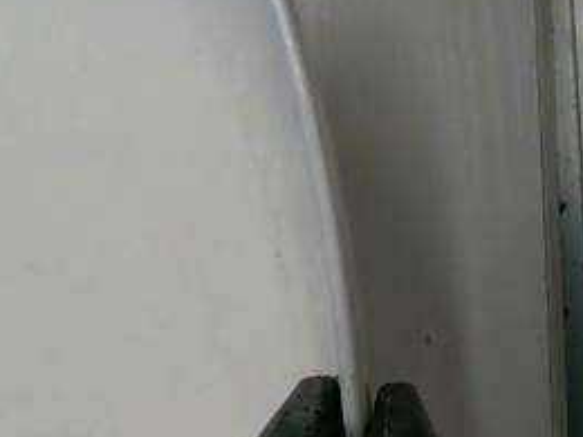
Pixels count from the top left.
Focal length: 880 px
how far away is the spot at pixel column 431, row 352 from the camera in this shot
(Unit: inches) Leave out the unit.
9.9

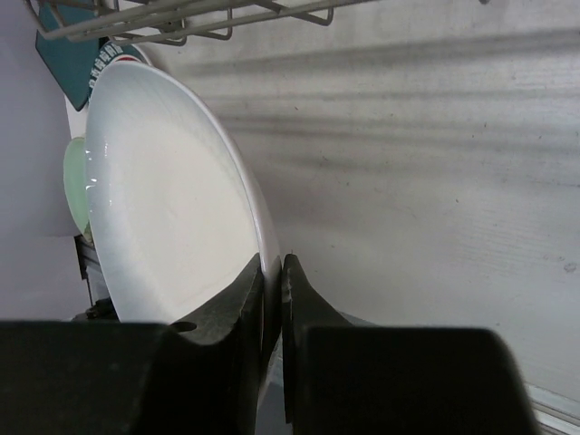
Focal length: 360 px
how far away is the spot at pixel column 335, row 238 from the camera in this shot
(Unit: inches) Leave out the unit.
13.9

